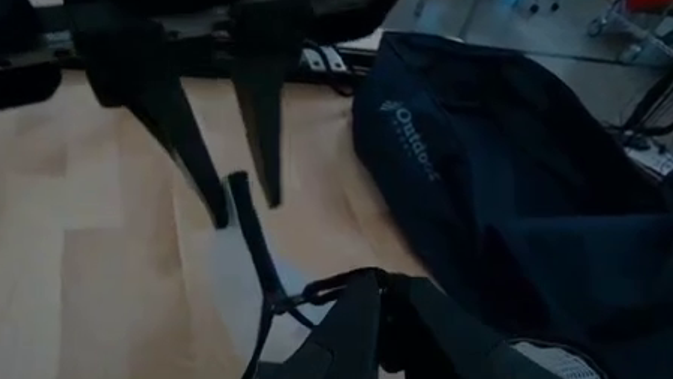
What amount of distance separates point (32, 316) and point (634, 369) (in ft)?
1.483

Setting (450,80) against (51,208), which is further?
(450,80)

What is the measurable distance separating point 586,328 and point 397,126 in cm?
25.1

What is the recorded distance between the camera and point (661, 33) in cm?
359.5

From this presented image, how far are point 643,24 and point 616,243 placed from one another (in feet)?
13.656

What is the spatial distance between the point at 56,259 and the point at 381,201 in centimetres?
29.9

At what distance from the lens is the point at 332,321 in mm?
79

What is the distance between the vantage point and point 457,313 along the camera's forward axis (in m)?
0.082

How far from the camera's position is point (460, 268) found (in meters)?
0.444

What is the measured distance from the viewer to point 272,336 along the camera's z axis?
0.364 m

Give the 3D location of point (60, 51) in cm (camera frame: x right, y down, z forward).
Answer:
(-10.5, -5.3, 18.9)

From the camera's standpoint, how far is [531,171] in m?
0.601

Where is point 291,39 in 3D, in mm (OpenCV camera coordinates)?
(-17, -58, 193)

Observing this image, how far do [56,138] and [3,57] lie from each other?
311 millimetres

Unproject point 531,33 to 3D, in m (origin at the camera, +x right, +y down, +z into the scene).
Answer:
(1.461, -1.164, 3.668)

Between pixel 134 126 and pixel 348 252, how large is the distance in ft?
0.818

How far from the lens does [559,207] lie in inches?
22.32

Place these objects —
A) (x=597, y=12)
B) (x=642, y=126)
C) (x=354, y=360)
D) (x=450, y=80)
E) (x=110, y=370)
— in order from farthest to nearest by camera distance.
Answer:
(x=597, y=12) → (x=642, y=126) → (x=450, y=80) → (x=110, y=370) → (x=354, y=360)

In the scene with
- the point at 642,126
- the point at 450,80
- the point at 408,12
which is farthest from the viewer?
the point at 408,12

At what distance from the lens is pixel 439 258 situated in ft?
1.462

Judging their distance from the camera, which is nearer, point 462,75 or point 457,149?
point 457,149

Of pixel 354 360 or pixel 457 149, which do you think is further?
pixel 457 149

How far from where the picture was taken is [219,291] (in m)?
0.380
